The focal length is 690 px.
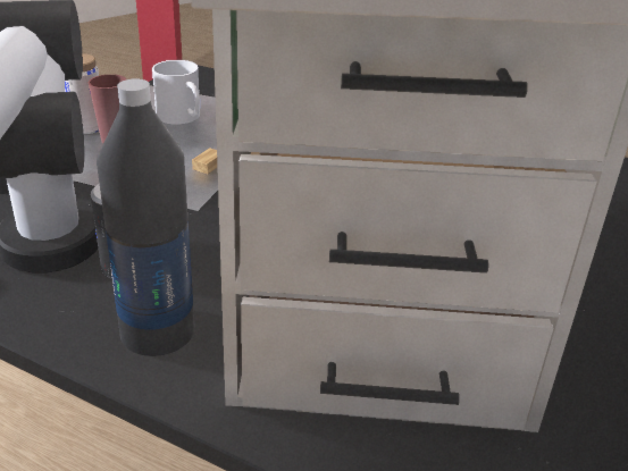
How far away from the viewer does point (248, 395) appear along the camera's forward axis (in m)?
0.70

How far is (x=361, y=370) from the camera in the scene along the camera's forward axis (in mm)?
674

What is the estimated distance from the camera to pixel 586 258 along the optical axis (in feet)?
1.98

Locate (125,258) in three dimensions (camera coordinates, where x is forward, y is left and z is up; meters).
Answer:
(0.706, 0.196, -0.024)

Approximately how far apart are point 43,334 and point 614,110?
644 mm

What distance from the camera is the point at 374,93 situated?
20.20 inches

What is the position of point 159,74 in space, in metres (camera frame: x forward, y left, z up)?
(1.229, 0.283, 0.295)

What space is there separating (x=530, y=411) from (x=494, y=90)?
0.37 m

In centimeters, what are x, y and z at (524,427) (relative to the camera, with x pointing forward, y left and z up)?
(70.6, -20.6, -18.8)

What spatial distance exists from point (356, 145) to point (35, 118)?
18.07 inches

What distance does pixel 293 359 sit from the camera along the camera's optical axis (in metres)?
0.67

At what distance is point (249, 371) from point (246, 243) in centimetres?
15.4

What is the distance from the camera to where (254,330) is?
25.69 inches

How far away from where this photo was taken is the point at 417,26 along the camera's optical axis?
48.3cm

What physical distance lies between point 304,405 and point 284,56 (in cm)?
36.7

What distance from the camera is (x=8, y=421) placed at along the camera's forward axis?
156.4 centimetres

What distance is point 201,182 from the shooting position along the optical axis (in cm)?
110.5
